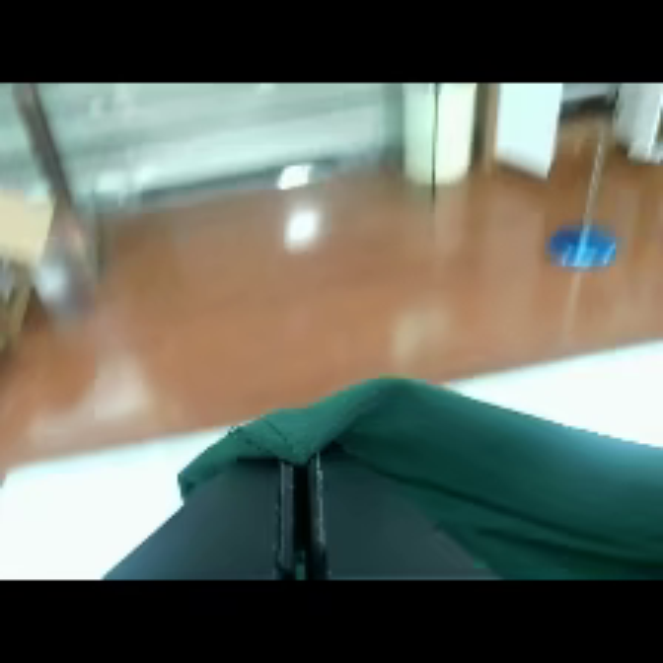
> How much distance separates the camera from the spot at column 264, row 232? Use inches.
Looks like 53.2 inches.
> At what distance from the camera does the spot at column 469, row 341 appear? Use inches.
41.7 inches or so.
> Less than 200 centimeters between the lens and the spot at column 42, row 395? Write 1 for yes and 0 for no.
1
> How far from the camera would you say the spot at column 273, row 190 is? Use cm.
About 147.1 centimeters.
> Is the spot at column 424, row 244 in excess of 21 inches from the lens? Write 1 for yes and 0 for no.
1
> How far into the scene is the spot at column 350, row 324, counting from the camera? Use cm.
I'd estimate 112.2 centimeters.
